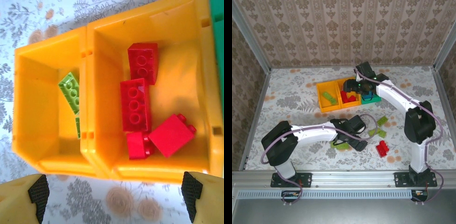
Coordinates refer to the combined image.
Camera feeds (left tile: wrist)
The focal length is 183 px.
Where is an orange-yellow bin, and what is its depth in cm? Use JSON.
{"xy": [149, 21], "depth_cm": 18.3}
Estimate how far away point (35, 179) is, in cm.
8.1
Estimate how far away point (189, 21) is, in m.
0.18
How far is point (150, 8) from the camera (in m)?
0.17
